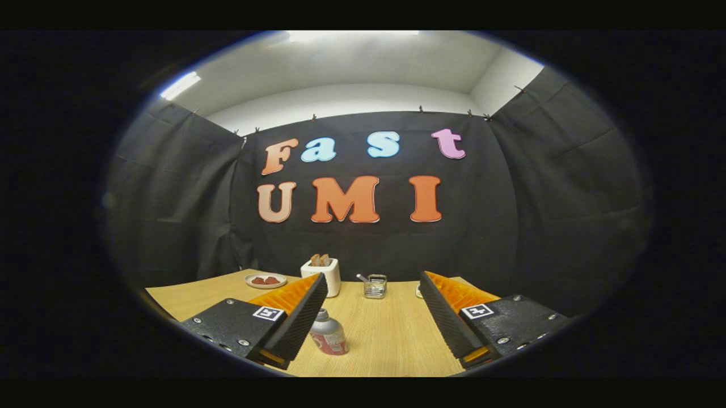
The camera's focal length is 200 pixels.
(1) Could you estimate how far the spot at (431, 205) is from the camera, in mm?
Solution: Looks like 825 mm.
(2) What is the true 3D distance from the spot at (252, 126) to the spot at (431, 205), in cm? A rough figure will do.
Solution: Estimated: 184 cm.
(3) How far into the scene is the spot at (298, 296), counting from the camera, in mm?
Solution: Depth: 100 mm.
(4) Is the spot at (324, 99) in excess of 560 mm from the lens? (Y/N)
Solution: Y
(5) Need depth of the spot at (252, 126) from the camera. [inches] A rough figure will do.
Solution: About 51 in.
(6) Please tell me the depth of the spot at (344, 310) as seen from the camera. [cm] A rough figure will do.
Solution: 44 cm or so.
